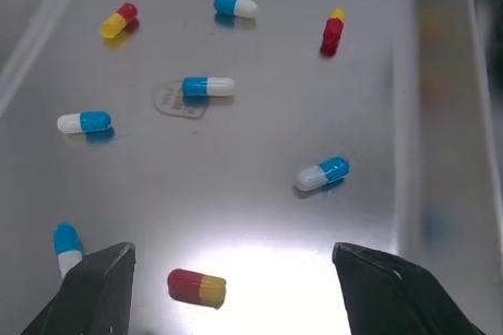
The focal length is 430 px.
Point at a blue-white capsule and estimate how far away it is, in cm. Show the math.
Pixel: (91, 121)
Edges: (57, 124), (110, 120)
Span in the image = sqrt((110 - 57)^2 + (124 - 120)^2) = 53 px
True span: about 2.1 cm
Depth = focal length * true span / span in the image = 430 * 2.1 / 53 = 17.0 cm
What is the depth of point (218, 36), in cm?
19.0
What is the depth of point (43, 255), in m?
0.142
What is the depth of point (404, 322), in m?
0.071
